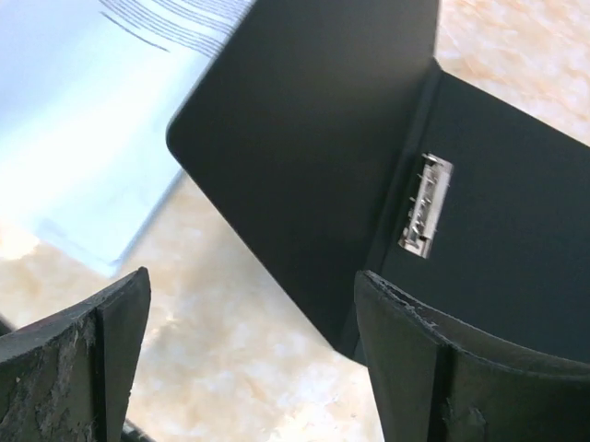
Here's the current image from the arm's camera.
Q1. Is pixel column 407, row 356 less than 20 cm away from where the picture was taken?
A1. yes

Q2. Compute the depth of pixel column 289, row 331 in camera coordinates.
A2. 29.9 cm

Q3. Is it pixel column 510, row 305 or pixel column 159, row 219 that's farther from the camera?
A3. pixel column 510, row 305

Q4. Determine whether pixel column 114, row 308 is positioned farther from the camera than pixel column 186, row 326.
A4. no

